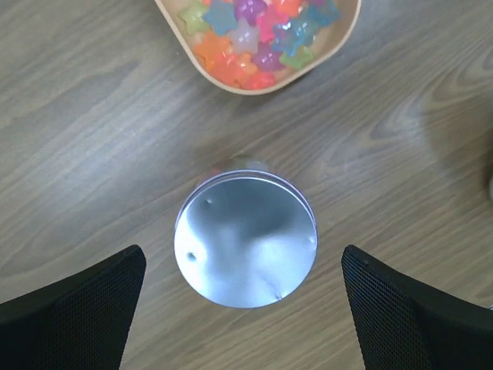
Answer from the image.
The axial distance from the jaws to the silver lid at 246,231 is 3 centimetres.
